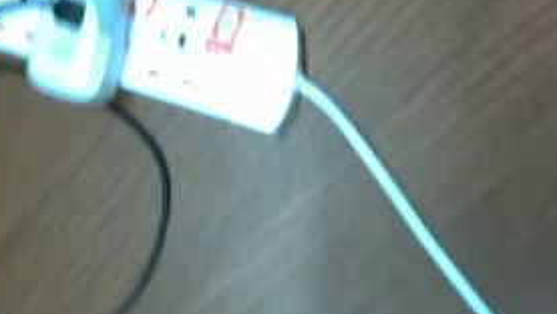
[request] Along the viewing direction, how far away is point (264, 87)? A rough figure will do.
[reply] Depth: 38 centimeters.
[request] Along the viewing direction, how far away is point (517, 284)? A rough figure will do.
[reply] Depth: 38 centimeters.
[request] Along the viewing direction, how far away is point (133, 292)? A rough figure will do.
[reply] Depth: 41 centimeters.
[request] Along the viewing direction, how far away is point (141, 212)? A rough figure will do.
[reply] Depth: 41 centimeters.
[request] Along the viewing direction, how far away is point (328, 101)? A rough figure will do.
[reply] Depth: 39 centimeters.
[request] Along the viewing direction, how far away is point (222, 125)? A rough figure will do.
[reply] Depth: 41 centimeters.
